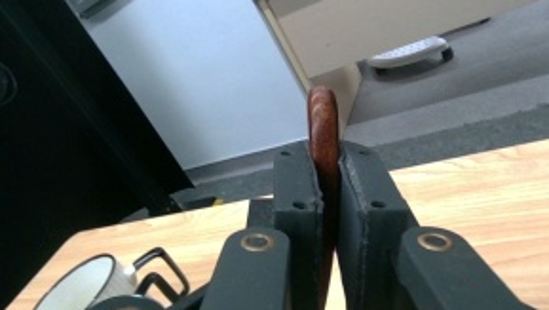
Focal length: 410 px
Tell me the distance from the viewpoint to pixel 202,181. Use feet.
6.8
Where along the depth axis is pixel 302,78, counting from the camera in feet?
5.2
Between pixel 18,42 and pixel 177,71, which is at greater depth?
pixel 177,71
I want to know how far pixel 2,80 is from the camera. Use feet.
4.9
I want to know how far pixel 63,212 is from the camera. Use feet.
5.3
